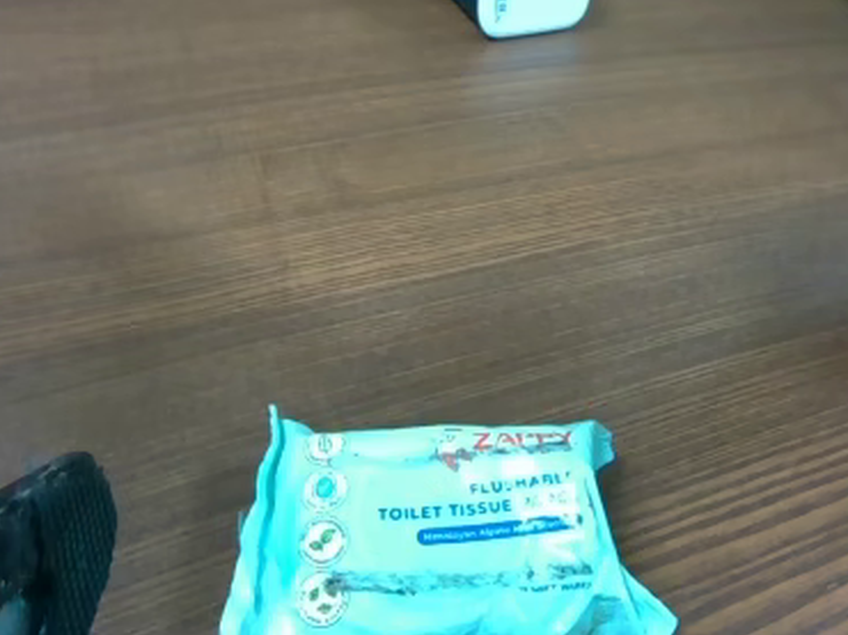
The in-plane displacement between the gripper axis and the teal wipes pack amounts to 2.0 centimeters left and 10.5 centimeters down.
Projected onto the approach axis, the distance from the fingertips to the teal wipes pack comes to 8.6 centimeters.
